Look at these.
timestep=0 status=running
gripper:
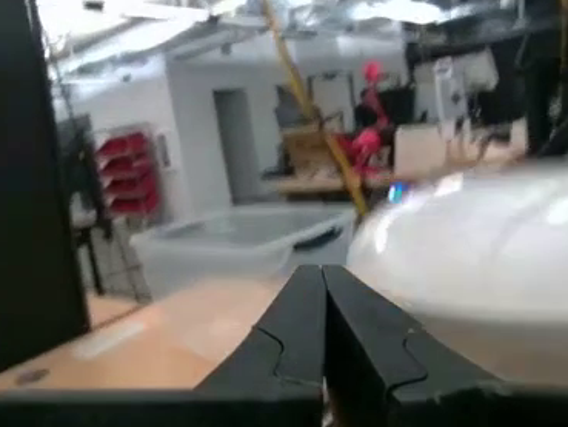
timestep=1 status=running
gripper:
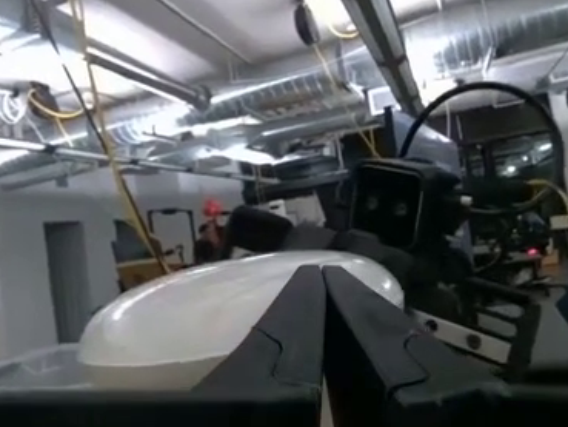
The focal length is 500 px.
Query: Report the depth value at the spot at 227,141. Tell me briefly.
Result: Looks like 5.425 m.
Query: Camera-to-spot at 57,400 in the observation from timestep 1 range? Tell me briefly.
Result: About 0.035 m from the camera.
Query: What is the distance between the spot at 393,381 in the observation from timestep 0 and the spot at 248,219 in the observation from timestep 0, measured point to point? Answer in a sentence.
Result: It comes to 1.077 m.
